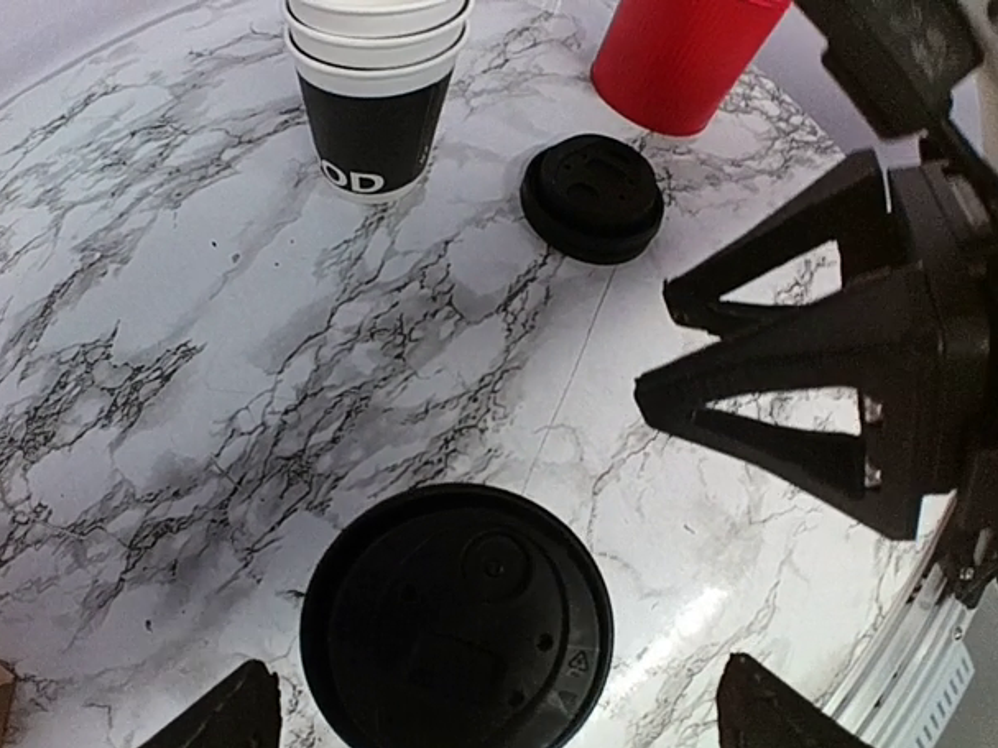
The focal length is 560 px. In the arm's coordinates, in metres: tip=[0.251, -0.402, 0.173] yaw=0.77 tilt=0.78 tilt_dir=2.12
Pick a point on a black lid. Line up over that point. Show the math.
Black lid: at (457, 640)
Spot straight below the gripper: (463, 665)
Error right in the image ≈ -0.002 m
Error up in the image ≈ 0.007 m
Image right, in the arm's axes = (cos(yaw), sin(yaw)) = (cos(0.77), sin(0.77)) = (0.718, 0.696)
Image up, in the arm's axes = (-sin(yaw), cos(yaw)) = (-0.696, 0.718)
Move = error right * image right + error up * image up = -0.002 * (0.718, 0.696) + 0.007 * (-0.696, 0.718) = (-0.006, 0.004) m
New position = tip + move = (0.251, -0.402) + (-0.006, 0.004) = (0.245, -0.398) m
Length of the move = sqrt((-0.006)^2 + 0.004^2) = 0.007 m
Lined up before the move (within 0.02 m)? 0.007 < 0.02, so yes
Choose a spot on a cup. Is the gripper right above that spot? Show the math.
Cup: at (374, 115)
Spot straight below the gripper: (463, 665)
Error right in the image ≈ -0.037 m
Error up in the image ≈ 0.224 m
Image right, in the arm's axes = (cos(yaw), sin(yaw)) = (cos(0.77), sin(0.77)) = (0.718, 0.696)
Image up, in the arm's axes = (-sin(yaw), cos(yaw)) = (-0.696, 0.718)
Move = error right * image right + error up * image up = -0.037 * (0.718, 0.696) + 0.224 * (-0.696, 0.718) = (-0.182, 0.135) m
New position = tip + move = (0.251, -0.402) + (-0.182, 0.135) = (0.069, -0.267) m
Length of the move = sqrt((-0.182)^2 + 0.135^2) = 0.227 m
Lined up (within 0.02 m)? 0.227 >= 0.02, so no
